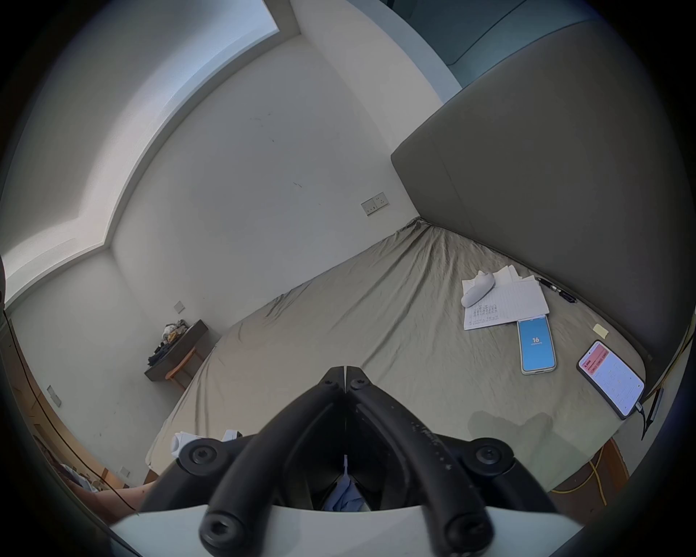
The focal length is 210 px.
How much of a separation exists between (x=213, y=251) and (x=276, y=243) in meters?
0.607

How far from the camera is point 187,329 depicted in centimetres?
178.7

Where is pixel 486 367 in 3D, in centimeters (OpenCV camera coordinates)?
(27.3, 17.6, 32.4)

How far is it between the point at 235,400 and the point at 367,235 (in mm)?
1283

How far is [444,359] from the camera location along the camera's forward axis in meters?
0.405

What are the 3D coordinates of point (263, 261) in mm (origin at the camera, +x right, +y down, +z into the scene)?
(-674, -137, 1546)

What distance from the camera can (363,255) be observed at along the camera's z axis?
4.531ft

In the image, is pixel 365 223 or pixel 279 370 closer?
pixel 279 370

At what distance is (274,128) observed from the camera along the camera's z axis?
1155 mm

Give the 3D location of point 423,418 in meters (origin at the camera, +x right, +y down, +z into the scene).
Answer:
(0.142, 0.264, 0.316)

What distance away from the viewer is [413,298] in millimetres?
672

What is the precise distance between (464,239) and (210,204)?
69.98 inches

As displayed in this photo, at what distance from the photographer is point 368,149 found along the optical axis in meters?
1.223

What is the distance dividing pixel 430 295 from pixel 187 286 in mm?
2114

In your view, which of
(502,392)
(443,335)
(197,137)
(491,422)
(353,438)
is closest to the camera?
(353,438)

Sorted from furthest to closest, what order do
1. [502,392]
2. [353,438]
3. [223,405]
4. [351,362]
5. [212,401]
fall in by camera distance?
[212,401], [223,405], [351,362], [502,392], [353,438]

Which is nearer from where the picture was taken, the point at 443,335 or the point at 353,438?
the point at 353,438

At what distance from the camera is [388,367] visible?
480mm

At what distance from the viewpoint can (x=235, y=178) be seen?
129.3 cm

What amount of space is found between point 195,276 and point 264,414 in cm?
164.6

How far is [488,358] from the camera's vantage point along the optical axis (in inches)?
13.26

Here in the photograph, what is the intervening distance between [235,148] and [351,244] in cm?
117.3

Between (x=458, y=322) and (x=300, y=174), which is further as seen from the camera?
(x=300, y=174)
